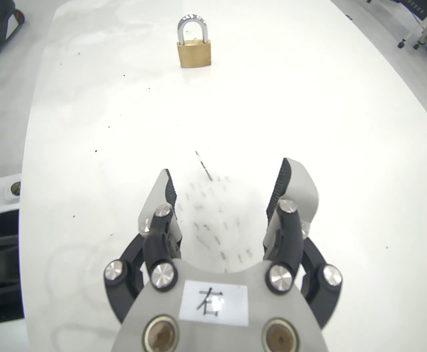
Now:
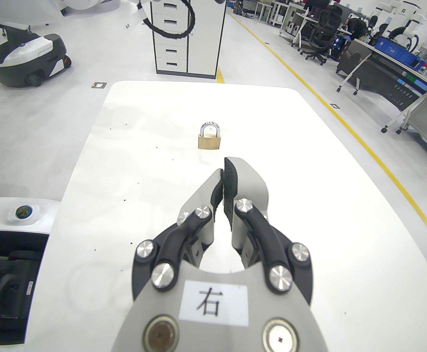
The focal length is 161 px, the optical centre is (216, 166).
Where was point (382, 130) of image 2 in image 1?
[399, 45]
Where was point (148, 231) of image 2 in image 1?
[132, 185]
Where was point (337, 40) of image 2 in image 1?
out of view
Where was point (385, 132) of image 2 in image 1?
[401, 48]
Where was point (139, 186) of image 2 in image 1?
[110, 131]
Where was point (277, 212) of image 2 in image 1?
[297, 139]
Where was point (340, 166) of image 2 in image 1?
[373, 74]
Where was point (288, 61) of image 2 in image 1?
out of view
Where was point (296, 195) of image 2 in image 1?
[320, 114]
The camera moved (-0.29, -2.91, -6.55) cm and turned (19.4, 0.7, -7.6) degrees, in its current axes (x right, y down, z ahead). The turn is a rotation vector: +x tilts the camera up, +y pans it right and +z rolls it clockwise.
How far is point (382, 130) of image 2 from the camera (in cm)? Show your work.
Match in image 1: (399, 45)
Lens distortion: too large to triangulate
Estimated depth ~ 197.2 cm
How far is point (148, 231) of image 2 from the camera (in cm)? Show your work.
Match in image 1: (132, 185)
Lens distortion: small
Without the rotation = (132, 185) rotated by (-19.4, -0.7, 7.6) degrees = (116, 232)
Parallax in x = 116 - 148 = -32 px
Pixels from centre = 116 - 216 = -100 px
Depth = (focal length * move right - pixels from centre * move ahead) / parallax = (161 * (-0.29) - (-100) * (-6.55)) / (-32) = (-46.69 - 655) / (-32) = -701.69 / (-32) = 21.9 cm
